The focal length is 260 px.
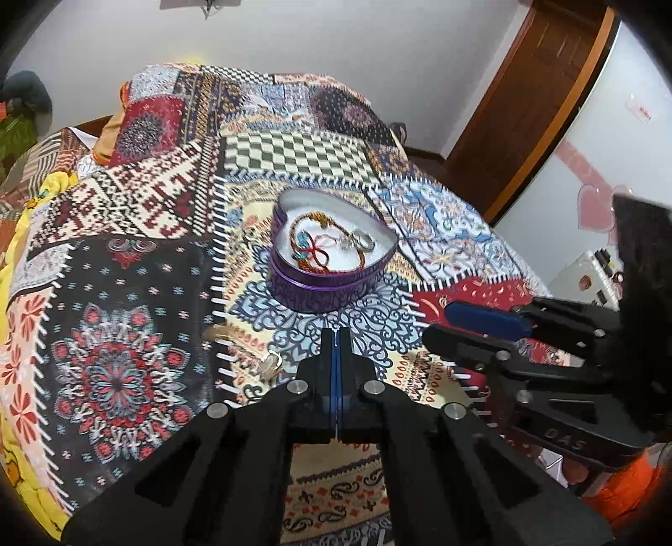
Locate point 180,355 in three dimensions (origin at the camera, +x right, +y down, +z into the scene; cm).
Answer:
(-9.6, 5.2, 13.2)

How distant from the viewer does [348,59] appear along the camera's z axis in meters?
1.14

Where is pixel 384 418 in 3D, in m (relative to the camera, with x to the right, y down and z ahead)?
(0.014, 0.043, 0.065)

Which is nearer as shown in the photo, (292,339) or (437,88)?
(292,339)

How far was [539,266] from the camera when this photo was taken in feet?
3.11

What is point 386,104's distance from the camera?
1.50 m

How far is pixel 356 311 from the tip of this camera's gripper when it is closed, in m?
0.05

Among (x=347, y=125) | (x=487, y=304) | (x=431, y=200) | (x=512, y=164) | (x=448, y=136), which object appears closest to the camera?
(x=487, y=304)

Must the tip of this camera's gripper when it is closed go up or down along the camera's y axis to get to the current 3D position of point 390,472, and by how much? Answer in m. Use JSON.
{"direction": "down", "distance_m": 0.017}

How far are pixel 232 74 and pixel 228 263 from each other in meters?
0.73

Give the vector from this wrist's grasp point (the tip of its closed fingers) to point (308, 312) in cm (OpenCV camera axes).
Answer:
(-1.8, -0.8, 3.4)

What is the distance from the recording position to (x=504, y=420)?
0.07 metres

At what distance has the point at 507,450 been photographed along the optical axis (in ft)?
0.14

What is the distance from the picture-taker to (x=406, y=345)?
0.546 feet

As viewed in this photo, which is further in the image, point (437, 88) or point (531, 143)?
point (437, 88)

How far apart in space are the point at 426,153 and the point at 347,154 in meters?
2.04

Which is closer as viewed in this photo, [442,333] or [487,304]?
[442,333]

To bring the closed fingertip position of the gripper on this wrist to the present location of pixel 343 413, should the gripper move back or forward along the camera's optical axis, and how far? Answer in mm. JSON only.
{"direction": "back", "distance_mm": 62}

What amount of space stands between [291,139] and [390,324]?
26.7cm

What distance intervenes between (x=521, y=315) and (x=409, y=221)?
0.19 m

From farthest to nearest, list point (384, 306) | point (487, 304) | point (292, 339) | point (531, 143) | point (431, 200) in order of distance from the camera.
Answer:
point (531, 143) > point (431, 200) > point (487, 304) > point (384, 306) > point (292, 339)

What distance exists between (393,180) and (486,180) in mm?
1764

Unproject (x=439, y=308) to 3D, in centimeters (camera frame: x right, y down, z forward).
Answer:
(8.4, 3.1, 19.8)

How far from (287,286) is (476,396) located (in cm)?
13.8

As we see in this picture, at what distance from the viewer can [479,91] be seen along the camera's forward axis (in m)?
1.49

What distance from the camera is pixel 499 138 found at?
1471mm

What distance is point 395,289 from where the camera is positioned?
7.84 inches
